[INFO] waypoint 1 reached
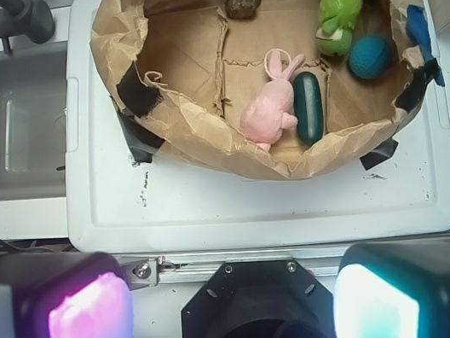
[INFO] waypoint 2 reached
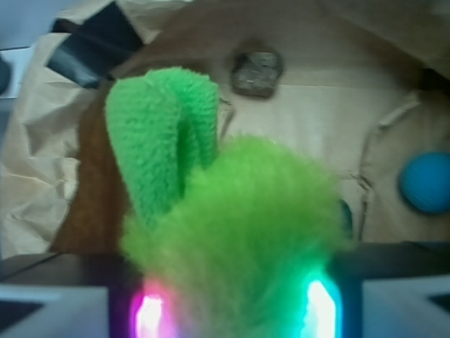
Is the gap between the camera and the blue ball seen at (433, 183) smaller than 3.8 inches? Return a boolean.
False
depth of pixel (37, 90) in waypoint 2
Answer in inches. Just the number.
4.2
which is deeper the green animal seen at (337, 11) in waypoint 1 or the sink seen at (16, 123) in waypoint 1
sink
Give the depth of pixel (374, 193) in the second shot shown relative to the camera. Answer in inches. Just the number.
7.8
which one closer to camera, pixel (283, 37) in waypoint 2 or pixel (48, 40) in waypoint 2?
pixel (48, 40) in waypoint 2
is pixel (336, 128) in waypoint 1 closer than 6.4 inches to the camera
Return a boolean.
False
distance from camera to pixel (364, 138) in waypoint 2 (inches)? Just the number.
8.0
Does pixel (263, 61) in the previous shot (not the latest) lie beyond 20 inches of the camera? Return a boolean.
False
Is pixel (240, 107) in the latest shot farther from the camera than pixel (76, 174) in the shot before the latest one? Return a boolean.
False
